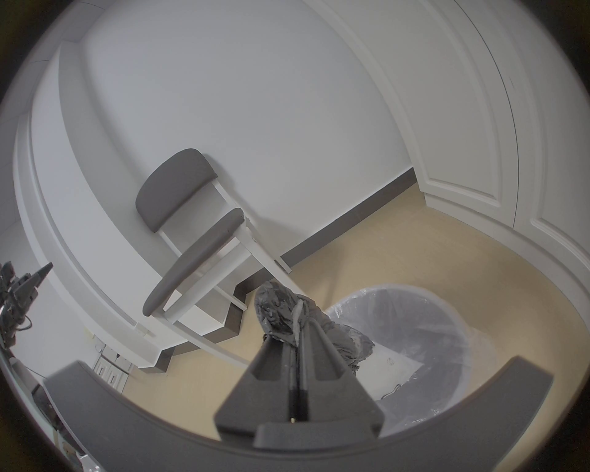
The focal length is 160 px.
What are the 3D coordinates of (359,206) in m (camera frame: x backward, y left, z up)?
(-0.776, -0.331, 0.157)

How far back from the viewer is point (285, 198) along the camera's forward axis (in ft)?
2.377

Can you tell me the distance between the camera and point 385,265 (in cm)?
52.6

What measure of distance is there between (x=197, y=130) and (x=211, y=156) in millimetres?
139

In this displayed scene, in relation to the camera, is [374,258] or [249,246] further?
[374,258]

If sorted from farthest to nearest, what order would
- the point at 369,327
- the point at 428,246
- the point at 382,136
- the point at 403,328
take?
the point at 382,136 → the point at 428,246 → the point at 369,327 → the point at 403,328

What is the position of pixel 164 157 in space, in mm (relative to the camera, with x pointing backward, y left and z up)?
(-563, 612, 374)

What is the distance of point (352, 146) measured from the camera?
64.7cm

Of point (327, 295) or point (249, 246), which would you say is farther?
point (327, 295)

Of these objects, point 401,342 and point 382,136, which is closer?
point 401,342

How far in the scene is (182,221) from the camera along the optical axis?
2.269 ft

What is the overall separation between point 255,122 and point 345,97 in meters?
0.416

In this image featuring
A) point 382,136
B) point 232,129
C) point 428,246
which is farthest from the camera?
point 382,136

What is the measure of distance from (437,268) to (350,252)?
366 mm

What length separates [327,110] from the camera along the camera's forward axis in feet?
1.867

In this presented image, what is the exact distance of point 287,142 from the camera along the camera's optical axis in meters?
0.617

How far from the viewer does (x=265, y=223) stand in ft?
2.512

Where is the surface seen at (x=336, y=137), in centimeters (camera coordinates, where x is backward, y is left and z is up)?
(-62.6, -18.2, 44.1)

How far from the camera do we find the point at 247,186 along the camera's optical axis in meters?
0.683

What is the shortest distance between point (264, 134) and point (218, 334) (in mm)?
960

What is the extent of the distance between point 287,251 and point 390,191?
63.9 cm

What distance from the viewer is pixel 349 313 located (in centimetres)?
24.9

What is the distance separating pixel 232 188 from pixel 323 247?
54.4 centimetres
